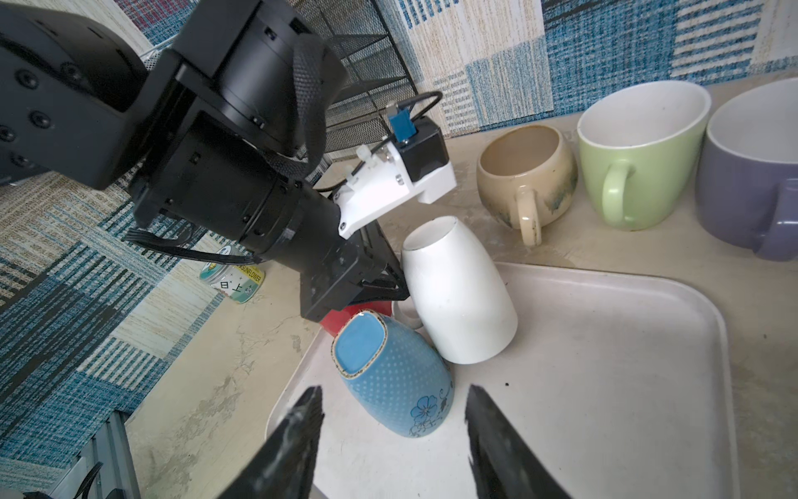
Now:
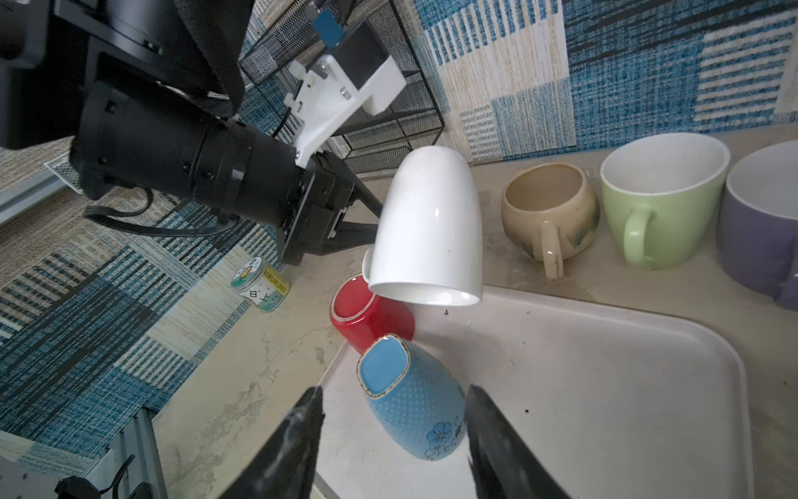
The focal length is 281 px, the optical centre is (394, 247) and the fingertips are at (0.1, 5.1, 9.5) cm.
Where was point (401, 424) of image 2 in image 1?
[382, 403]
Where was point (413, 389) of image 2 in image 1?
[392, 364]
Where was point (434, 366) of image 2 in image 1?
[414, 339]
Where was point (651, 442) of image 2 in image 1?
[633, 408]
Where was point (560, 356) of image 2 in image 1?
[540, 326]
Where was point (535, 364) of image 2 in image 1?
[516, 337]
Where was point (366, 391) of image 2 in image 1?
[342, 371]
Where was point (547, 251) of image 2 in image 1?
[523, 217]
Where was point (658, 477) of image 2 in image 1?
[640, 443]
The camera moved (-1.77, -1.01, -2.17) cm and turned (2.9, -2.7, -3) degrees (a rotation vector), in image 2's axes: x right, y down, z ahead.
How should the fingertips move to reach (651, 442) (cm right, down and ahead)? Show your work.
In image 1: (633, 408)
Lens distortion: small
Without the rotation = (633, 408) rotated by (-2.9, 2.7, 3) degrees = (655, 449)
Parallax in y = 449 - 442 = 7 px, too small to triangulate
Depth by eye ~ 20.9 cm
Right of the camera ~ 19.3 cm
Down from the camera ~ 13.6 cm
From the fingertips = (right, down, depth) - fingertips = (19.3, 13.6, 20.9) - (0.1, 5.1, 9.5) = (19.2, 8.5, 11.4) cm
Between the fingers? no
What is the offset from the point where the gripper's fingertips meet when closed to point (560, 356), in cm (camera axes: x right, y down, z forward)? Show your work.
In image 1: (540, 326)
Lens distortion: small
Without the rotation = (540, 326) rotated by (-2.9, 2.7, 3) degrees = (555, 352)
Parallax in x = 555 - 560 = -5 px, too small to triangulate
Depth by eye ~ 27.6 cm
Right of the camera ~ 16.4 cm
Down from the camera ~ 10.1 cm
From the fingertips = (right, down, depth) - fingertips = (16.4, 10.1, 27.6) - (0.1, 5.1, 9.5) = (16.3, 5.0, 18.1) cm
Between the fingers? no
